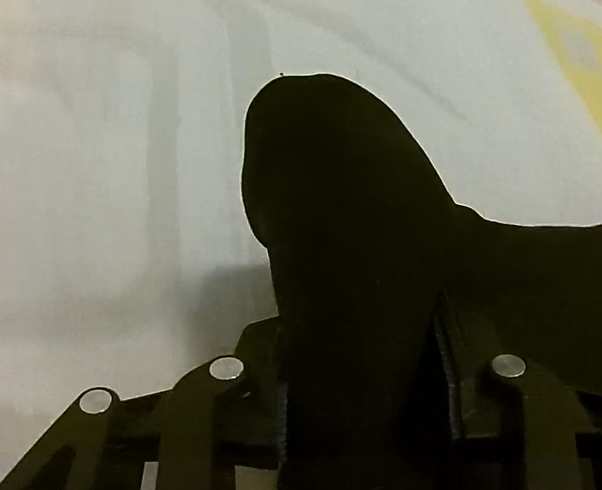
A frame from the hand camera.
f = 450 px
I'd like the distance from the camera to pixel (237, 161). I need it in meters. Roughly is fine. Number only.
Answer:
0.18
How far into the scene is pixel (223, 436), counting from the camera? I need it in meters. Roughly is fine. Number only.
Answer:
0.07
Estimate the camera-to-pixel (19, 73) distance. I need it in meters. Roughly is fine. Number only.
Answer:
0.16
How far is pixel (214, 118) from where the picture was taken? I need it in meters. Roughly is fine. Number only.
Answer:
0.18
